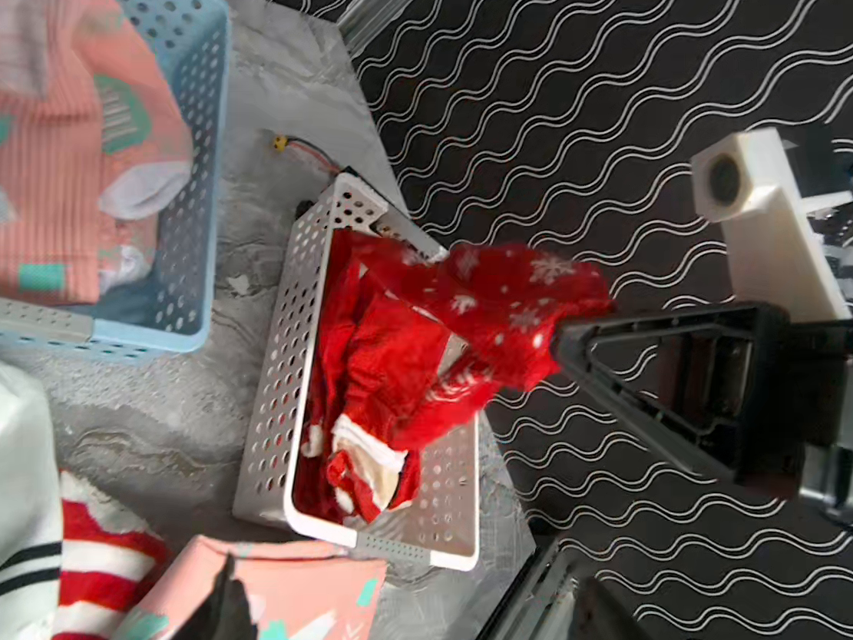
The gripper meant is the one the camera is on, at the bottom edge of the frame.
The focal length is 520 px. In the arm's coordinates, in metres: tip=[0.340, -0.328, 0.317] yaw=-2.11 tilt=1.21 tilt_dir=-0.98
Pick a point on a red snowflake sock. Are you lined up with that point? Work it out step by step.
Red snowflake sock: pixel (494, 313)
Where the gripper would land if lowered vertically: (14, 633)
Offset right in the picture ~ 0.095 m
Offset up in the picture ~ 0.118 m
Picture right, in the arm's axes = (cos(yaw), sin(yaw)) = (cos(-2.11), sin(-2.11)) = (-0.513, -0.858)
Picture up, in the arm's axes = (-sin(yaw), cos(yaw)) = (0.858, -0.513)
Move = offset right * picture right + offset up * picture up = 0.095 * (-0.513, -0.858) + 0.118 * (0.858, -0.513) = (0.053, -0.142) m
Goal = tip + move = (0.340, -0.328) + (0.053, -0.142) = (0.393, -0.470) m
Length of the move = sqrt(0.053**2 + (-0.142)**2) = 0.152 m
Lined up (within 0.02 m)? 0.152 >= 0.02, so no
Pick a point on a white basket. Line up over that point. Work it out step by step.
White basket: pixel (277, 378)
Where the gripper would land if lowered vertically: (14, 633)
Offset right in the picture ~ 0.126 m
Offset up in the picture ~ 0.166 m
Picture right, in the arm's axes = (cos(yaw), sin(yaw)) = (cos(-2.11), sin(-2.11)) = (-0.513, -0.858)
Picture up, in the arm's axes = (-sin(yaw), cos(yaw)) = (0.858, -0.513)
Move = offset right * picture right + offset up * picture up = 0.126 * (-0.513, -0.858) + 0.166 * (0.858, -0.513) = (0.078, -0.193) m
Goal = tip + move = (0.340, -0.328) + (0.078, -0.193) = (0.418, -0.521) m
Length of the move = sqrt(0.078**2 + (-0.193)**2) = 0.208 m
Lined up before moving (within 0.02 m)? 0.208 >= 0.02, so no
